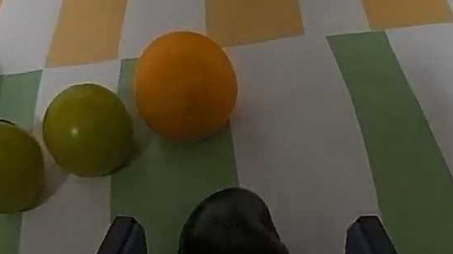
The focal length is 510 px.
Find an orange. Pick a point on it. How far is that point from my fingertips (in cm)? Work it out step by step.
Where the fingertips would meet: pixel (250, 231), depth ≈ 12.9 cm
Orange: pixel (185, 85), depth ≈ 14.7 cm
Forward = object depth - fingertip depth = 14.7 - 12.9 = 1.8 cm
Right of the fingertips ≈ -1.9 cm
Down from the fingertips ≈ -3.9 cm
Straight-line distance = sqrt(forward^2 + right^2 + down^2) = sqrt(1.8^2 + (-1.9)^2 + (-3.9)^2) = 4.7 cm
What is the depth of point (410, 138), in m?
0.158
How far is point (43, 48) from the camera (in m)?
0.197
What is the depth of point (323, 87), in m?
0.174
